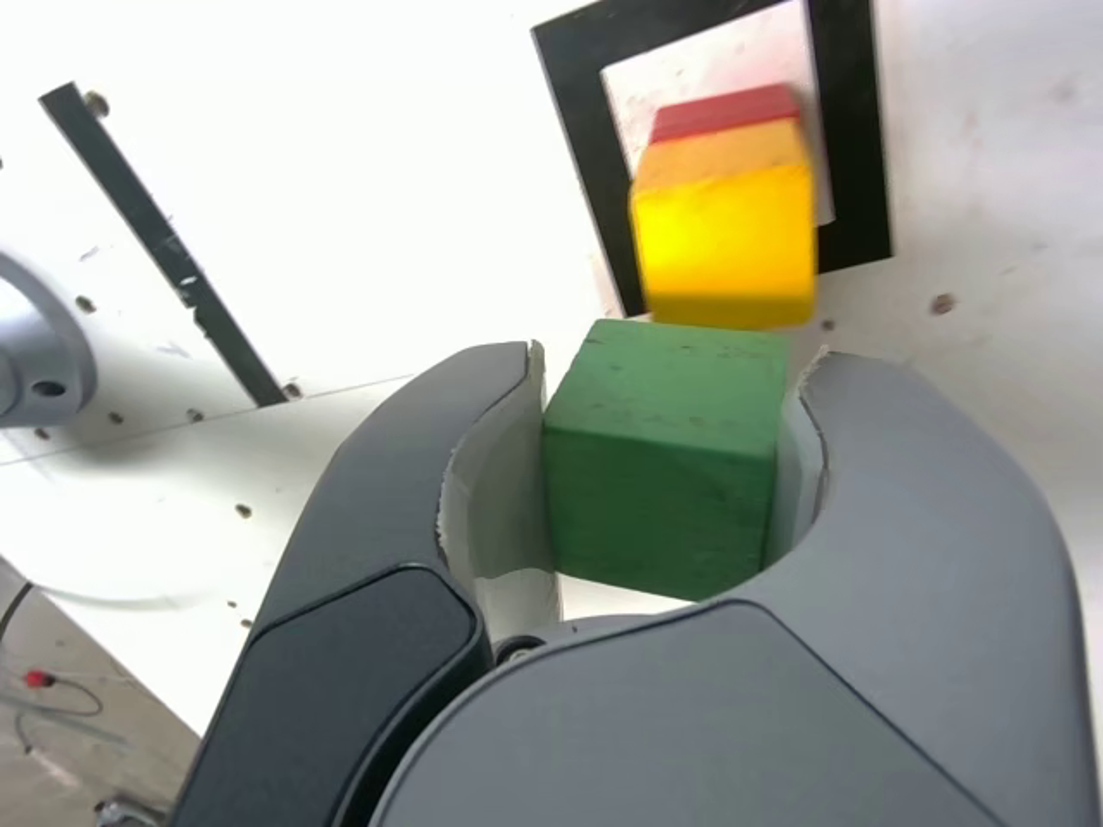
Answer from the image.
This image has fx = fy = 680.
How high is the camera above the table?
9.3 inches
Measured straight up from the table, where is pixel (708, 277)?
3.2 inches
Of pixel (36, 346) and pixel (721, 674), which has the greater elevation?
pixel (721, 674)
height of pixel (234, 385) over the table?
0.0 inches
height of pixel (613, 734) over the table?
8.2 inches
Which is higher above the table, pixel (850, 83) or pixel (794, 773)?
pixel (794, 773)
